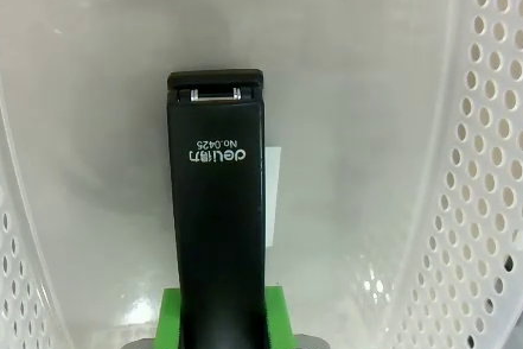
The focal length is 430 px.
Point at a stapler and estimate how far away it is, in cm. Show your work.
Location: (219, 243)
Edges: (175, 236), (265, 233)
Span in pixels = √((265 − 175)² + (236 − 233)²) = 90 px
True span ≈ 2.8 cm
Depth = focal length × true span ÷ span in pixels = 430 × 2.8 ÷ 90 = 13.4 cm
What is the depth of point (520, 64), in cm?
12.5
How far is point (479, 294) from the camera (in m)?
0.163
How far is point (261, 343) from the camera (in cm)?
14.6
